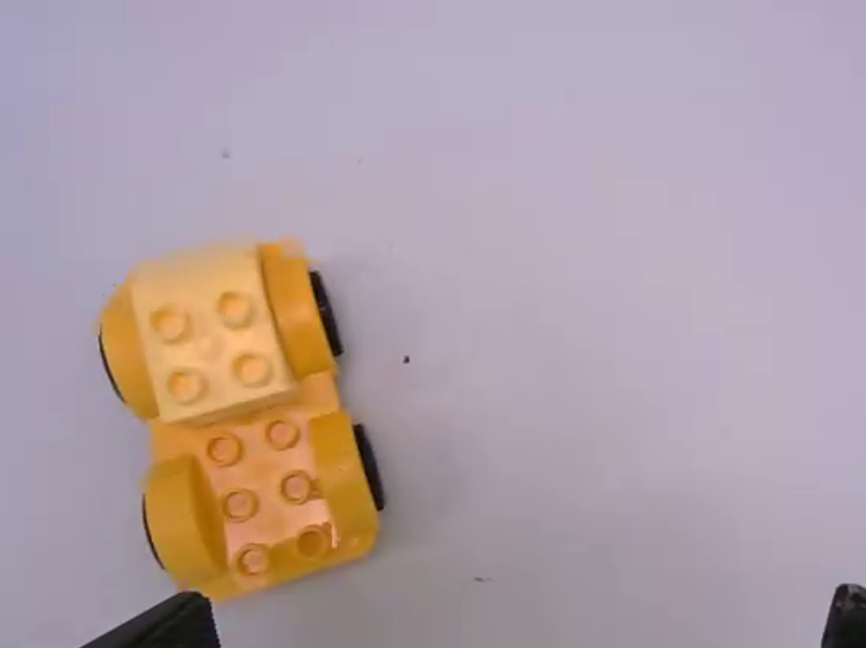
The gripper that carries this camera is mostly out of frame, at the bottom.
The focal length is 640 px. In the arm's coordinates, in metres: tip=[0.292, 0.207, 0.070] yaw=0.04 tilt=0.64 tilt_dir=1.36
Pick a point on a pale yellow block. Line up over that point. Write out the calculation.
Pale yellow block: pixel (213, 353)
Spot straight below the gripper: (459, 559)
Offset right in the image ≈ -0.065 m
Offset up in the image ≈ 0.056 m
Image right, in the arm's axes = (cos(yaw), sin(yaw)) = (cos(0.04), sin(0.04)) = (0.999, 0.040)
Image up, in the arm's axes = (-sin(yaw), cos(yaw)) = (-0.040, 0.999)
Move = offset right * image right + offset up * image up = -0.065 * (0.999, 0.040) + 0.056 * (-0.040, 0.999) = (-0.067, 0.053) m
New position = tip + move = (0.292, 0.207) + (-0.067, 0.053) = (0.225, 0.260) m
Length of the move = sqrt((-0.067)^2 + 0.053^2) = 0.085 m
Lined up already (within 0.02 m)? 0.085 >= 0.02, so no
